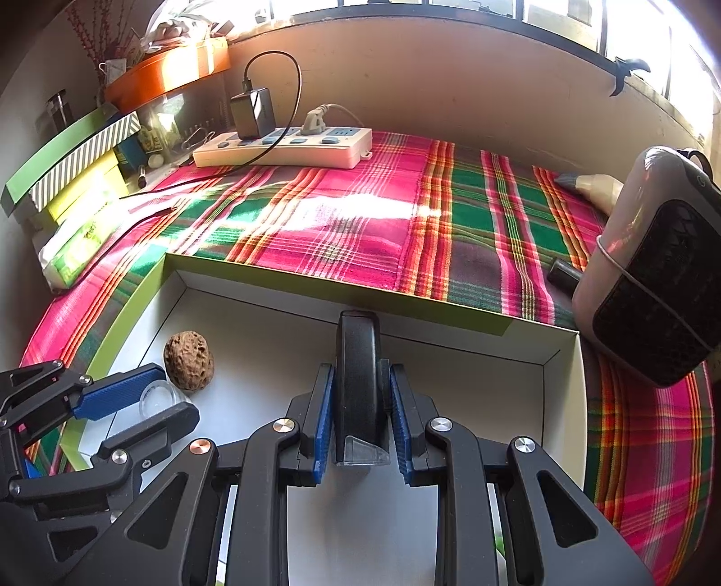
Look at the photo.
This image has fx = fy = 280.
**I'm trying to tell which is farther from the camera, the spot at (471, 397) or the spot at (341, 87). Return JSON.**
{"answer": "spot at (341, 87)"}

**What's farther from the viewpoint: the spot at (329, 398) or the spot at (479, 154)? Return JSON.**
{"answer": "spot at (479, 154)"}

**Which of these two is further from the camera: the spot at (526, 512), the spot at (540, 114)? Return JSON.**
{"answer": "spot at (540, 114)"}

**How far does the camera sit from the spot at (337, 401), in cm? Return JSON.**
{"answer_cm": 9.9}

**Between the spot at (329, 398) and the spot at (540, 114), how far is it, in cm? Return JSON.**
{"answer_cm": 45.6}

